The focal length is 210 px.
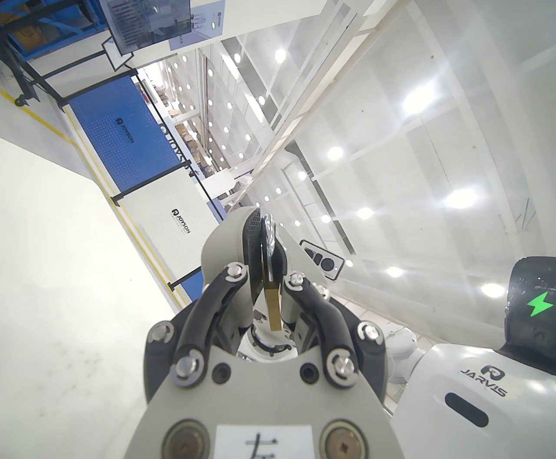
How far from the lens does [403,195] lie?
144.54 inches

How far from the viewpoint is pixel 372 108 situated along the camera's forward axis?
11.163 feet

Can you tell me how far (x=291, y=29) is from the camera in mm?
3740

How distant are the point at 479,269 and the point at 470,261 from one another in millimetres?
178

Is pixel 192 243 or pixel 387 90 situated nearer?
pixel 192 243

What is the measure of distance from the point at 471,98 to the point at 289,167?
15.120 ft

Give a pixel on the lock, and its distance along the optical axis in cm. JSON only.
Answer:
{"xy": [273, 308], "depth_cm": 15.0}

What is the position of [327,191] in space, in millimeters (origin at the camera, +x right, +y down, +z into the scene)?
(1546, -1025, 5601)

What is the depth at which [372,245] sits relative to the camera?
17.336 feet

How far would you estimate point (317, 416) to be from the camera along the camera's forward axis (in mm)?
62

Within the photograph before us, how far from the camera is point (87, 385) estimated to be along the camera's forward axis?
0.229m

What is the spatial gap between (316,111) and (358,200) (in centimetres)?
219.9

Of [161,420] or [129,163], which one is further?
[129,163]

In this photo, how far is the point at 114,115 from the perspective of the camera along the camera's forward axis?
6.994ft

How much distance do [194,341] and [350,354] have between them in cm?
6.0

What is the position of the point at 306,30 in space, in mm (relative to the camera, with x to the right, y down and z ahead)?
(658, -3580, 3523)

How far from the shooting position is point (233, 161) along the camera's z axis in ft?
24.972

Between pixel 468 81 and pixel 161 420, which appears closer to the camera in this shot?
pixel 161 420
